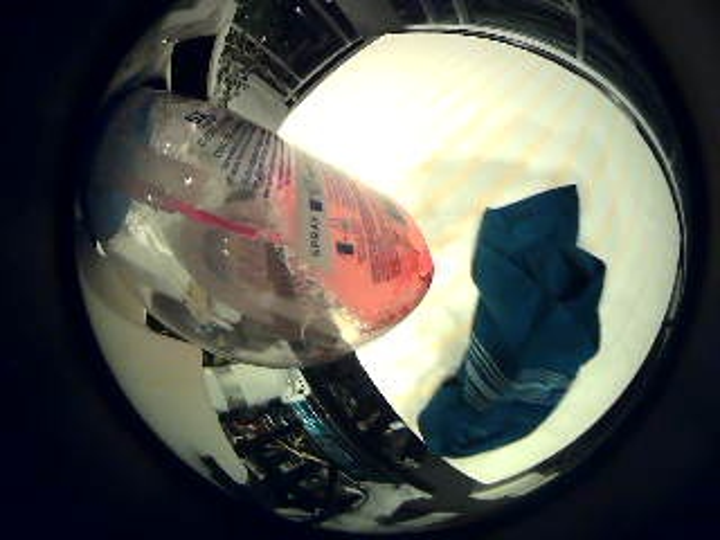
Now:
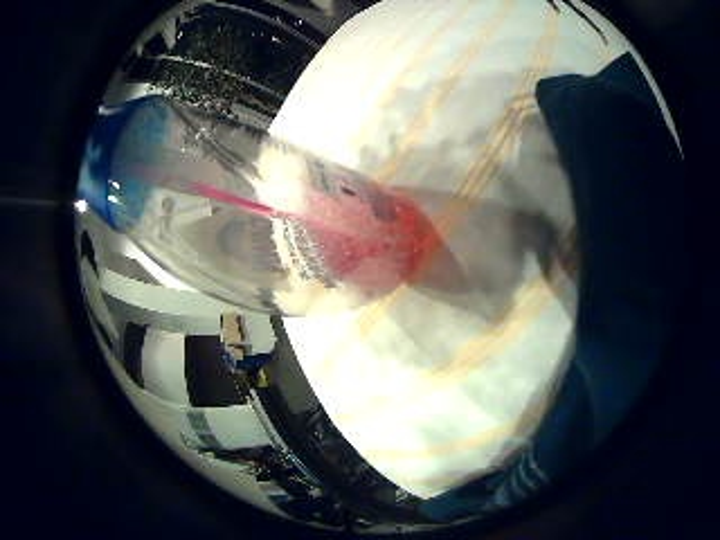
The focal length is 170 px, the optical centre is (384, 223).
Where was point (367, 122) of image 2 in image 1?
[411, 180]
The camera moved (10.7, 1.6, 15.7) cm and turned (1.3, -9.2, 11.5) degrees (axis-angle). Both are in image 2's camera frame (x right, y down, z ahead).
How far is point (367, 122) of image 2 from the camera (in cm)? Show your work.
In image 1: (411, 180)
Lens distortion: too large to triangulate
Depth by eye ≈ 16.5 cm
